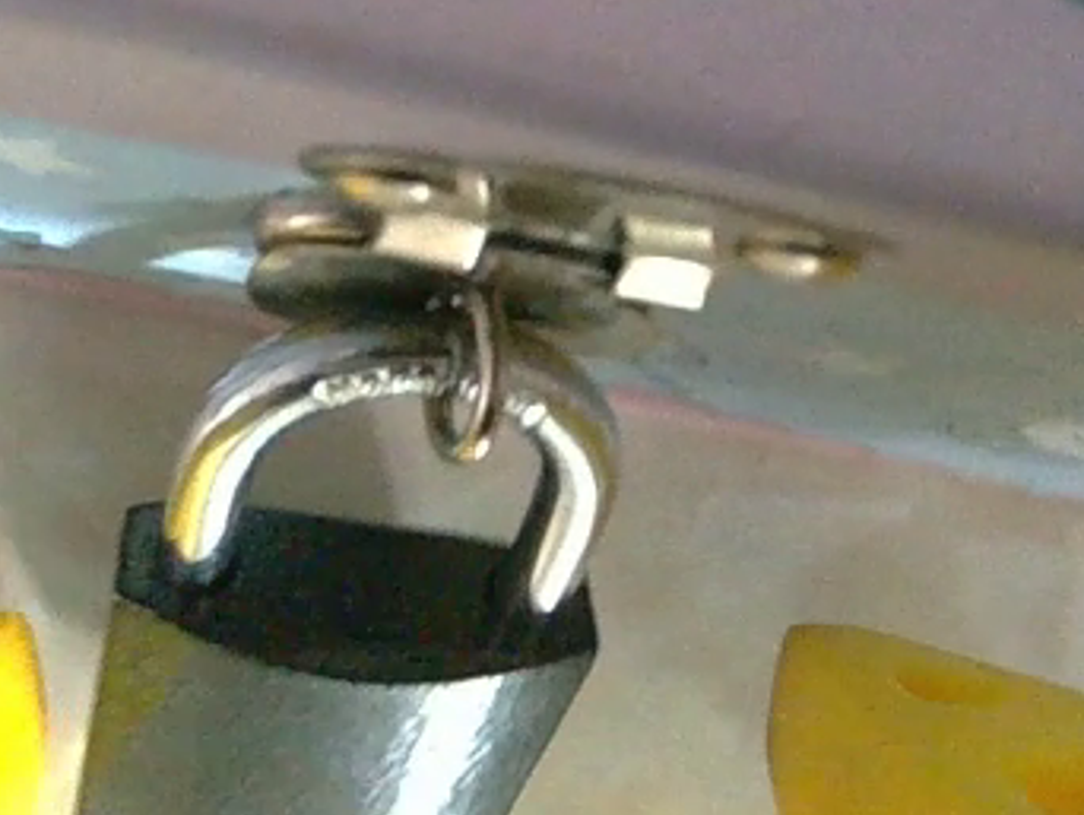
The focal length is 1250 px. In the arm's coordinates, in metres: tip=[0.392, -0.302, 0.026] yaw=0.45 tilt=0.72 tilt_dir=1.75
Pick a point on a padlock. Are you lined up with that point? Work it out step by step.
Padlock: pixel (340, 696)
Going straight down, the gripper lands at: (408, 684)
Gap right in the picture ~ -0.009 m
Gap up in the picture ~ 0.001 m
Picture right, in the arm's axes = (cos(yaw), sin(yaw)) = (cos(0.45), sin(0.45)) = (0.900, 0.435)
Picture up, in the arm's axes = (-sin(yaw), cos(yaw)) = (-0.435, 0.900)
Move = gap right * picture right + gap up * picture up = -0.009 * (0.900, 0.435) + 0.001 * (-0.435, 0.900) = (-0.009, -0.003) m
Target = tip + move = (0.392, -0.302) + (-0.009, -0.003) = (0.383, -0.305) m
Distance to move = sqrt((-0.009)**2 + (-0.003)**2) = 0.009 m
Lined up (within 0.02 m)? 0.009 < 0.02, so yes
